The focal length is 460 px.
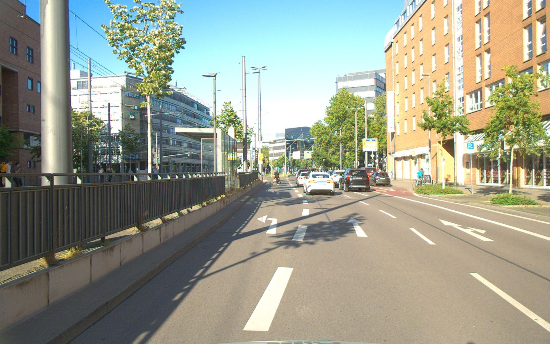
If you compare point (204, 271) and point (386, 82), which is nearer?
point (204, 271)

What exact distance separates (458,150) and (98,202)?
43.3m

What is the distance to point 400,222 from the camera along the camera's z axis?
47.6ft

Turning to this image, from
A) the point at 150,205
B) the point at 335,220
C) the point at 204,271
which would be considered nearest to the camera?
the point at 204,271

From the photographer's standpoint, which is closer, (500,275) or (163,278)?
(163,278)

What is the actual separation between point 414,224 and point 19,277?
1141cm

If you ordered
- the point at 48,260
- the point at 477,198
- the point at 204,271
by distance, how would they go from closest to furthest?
the point at 48,260
the point at 204,271
the point at 477,198

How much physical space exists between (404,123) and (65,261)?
6125 cm

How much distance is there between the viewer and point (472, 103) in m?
41.1

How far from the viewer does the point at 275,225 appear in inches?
515

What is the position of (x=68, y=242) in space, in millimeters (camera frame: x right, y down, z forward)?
(-2496, 828, 5467)

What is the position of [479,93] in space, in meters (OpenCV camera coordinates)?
(18.28, -6.55, 42.26)

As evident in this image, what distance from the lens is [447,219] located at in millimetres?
15452

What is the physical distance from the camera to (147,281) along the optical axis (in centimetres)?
629

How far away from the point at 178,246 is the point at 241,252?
117 centimetres

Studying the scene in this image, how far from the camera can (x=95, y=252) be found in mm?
5951

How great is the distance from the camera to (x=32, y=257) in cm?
471

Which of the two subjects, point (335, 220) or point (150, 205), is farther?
point (335, 220)

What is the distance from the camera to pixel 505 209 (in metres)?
19.6

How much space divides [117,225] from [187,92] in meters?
30.1

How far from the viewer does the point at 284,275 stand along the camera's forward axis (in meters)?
6.88

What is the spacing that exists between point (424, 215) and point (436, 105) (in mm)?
17379

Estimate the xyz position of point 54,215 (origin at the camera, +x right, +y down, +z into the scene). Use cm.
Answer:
(-248, 49, 508)
